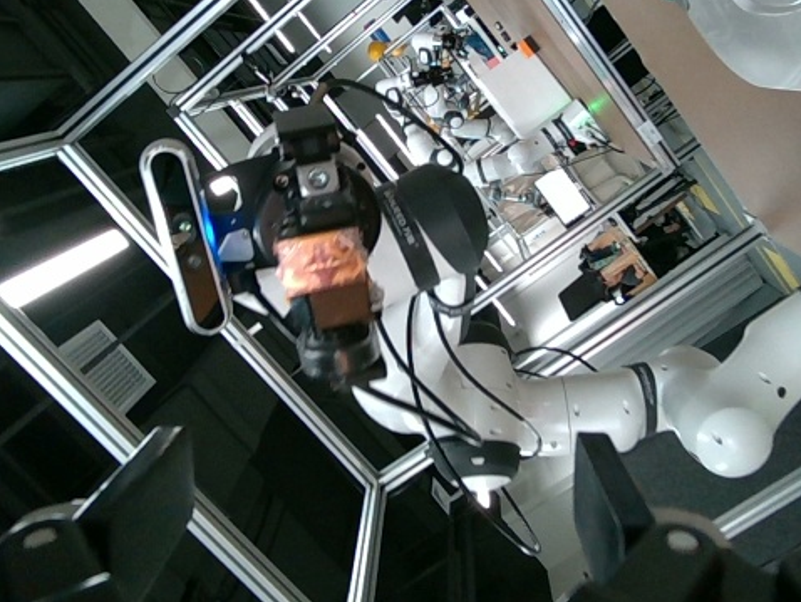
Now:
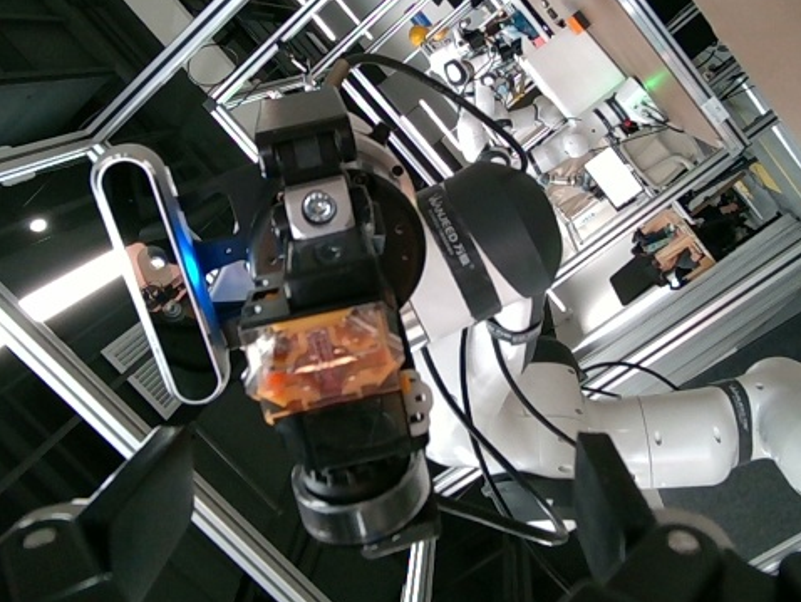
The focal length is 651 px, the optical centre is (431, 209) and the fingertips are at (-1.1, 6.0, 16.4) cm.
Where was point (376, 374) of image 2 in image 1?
[351, 277]
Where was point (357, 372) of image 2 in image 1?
[342, 270]
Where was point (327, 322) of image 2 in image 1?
[325, 239]
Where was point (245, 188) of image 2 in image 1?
[250, 175]
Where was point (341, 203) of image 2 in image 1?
[332, 176]
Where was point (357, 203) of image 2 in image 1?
[341, 177]
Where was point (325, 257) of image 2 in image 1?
[322, 205]
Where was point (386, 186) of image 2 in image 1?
[354, 176]
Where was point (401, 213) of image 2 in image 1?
[365, 194]
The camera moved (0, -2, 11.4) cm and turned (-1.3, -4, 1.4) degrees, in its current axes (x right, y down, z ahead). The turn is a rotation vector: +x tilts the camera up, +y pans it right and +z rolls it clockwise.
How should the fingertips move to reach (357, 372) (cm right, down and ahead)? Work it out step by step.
In image 1: (342, 270)
Lens distortion: small
Without the rotation = (342, 270) rotated by (1.3, 4, -1.4) degrees = (389, 256)
Parallax in y = 256 − 372 = -116 px
Pixels from centre = 256 − 209 = 47 px
Depth = (focal length × move down − pixels from centre × move ahead) / parallax = (651 × (-2) − 47 × 11.4) / (-116) = (-1302 − 535.8) / (-116) = -1837.8 / (-116) = 15.8 cm
Right of the camera = (x − centre x) × depth / focal length = (357 − 431) × 15.8 / 651 = -1.8 cm
Down from the camera = (y − centre y) × depth / focal length = (372 − 209) × 15.8 / 651 = 4.0 cm
From the fingertips = (right, down, depth) − fingertips = (-1.8, 4.0, 15.8) − (-1.1, 6.0, 16.4) = (-0.7, -2.0, -0.6) cm
Between the fingers? no
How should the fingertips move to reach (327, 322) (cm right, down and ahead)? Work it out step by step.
In image 1: (325, 239)
Lens distortion: small
Without the rotation = (325, 239) rotated by (1.3, 4, -1.4) degrees = (372, 226)
Parallax in y = 226 − 322 = -96 px
Pixels from centre = 226 − 209 = 17 px
Depth = (focal length × move down − pixels from centre × move ahead) / parallax = (651 × (-2) − 17 × 11.4) / (-96) = (-1302 − 193.8) / (-96) = -1495.8 / (-96) = 15.6 cm
Right of the camera = (x − centre x) × depth / focal length = (327 − 431) × 15.6 / 651 = -2.5 cm
Down from the camera = (y − centre y) × depth / focal length = (322 − 209) × 15.6 / 651 = 2.7 cm
From the fingertips = (right, down, depth) − fingertips = (-2.5, 2.7, 15.6) − (-1.1, 6.0, 16.4) = (-1.4, -3.3, -0.8) cm
Between the fingers? no
